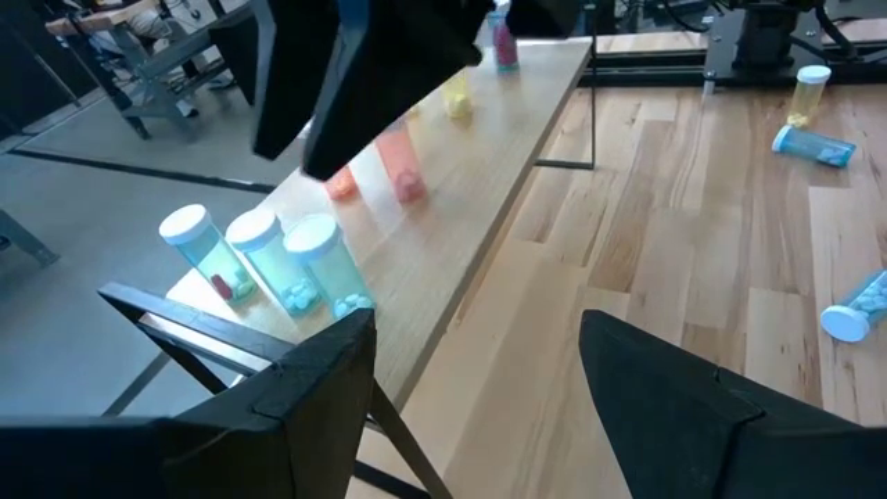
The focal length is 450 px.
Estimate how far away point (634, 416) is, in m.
0.083
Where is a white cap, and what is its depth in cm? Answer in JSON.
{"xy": [183, 226], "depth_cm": 24.2}
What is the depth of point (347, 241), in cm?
29.7
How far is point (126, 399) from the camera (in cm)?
159.1
